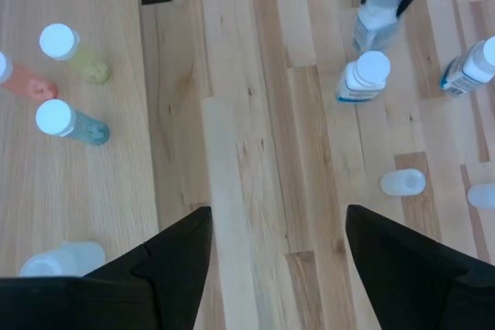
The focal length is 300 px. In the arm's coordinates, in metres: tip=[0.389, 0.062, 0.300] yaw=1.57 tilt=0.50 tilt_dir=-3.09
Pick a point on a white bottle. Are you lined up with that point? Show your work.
White bottle: pixel (492, 54)
Spot straight below the gripper: (267, 214)
Error right in the picture ≈ 0.266 m
Error up in the picture ≈ 0.184 m
Picture right, in the arm's axes = (cos(yaw), sin(yaw)) = (cos(1.57), sin(1.57)) = (0.001, 1.000)
Picture up, in the arm's axes = (-sin(yaw), cos(yaw)) = (-1.000, 0.001)
Move = error right × picture right + error up × picture up = 0.266 × (0.001, 1.000) + 0.184 × (-1.000, 0.001) = (-0.184, 0.266) m
Goal = tip + move = (0.389, 0.062) + (-0.184, 0.266) = (0.205, 0.328) m
Length of the move = √((-0.184)² + 0.266²) = 0.323 m
Lined up (within 0.02 m)? 0.323 ≥ 0.02, so no
